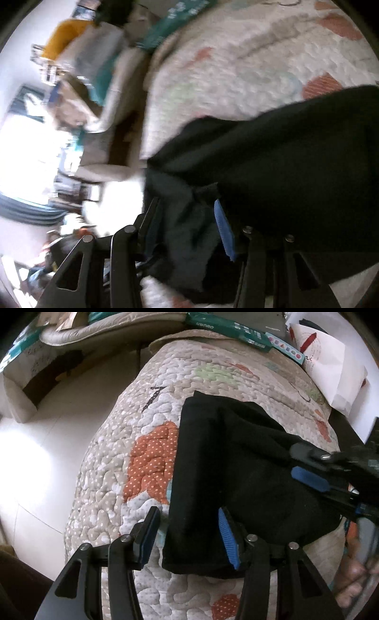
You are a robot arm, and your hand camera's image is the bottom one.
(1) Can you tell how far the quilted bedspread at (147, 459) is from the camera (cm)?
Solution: 14.8 cm
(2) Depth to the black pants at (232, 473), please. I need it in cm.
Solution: 13.8 cm
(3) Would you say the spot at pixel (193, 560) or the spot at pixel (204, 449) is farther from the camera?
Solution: the spot at pixel (204, 449)
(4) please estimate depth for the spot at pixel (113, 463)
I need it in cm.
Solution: 14.7 cm
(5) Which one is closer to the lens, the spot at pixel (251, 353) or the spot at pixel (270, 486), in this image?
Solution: the spot at pixel (270, 486)
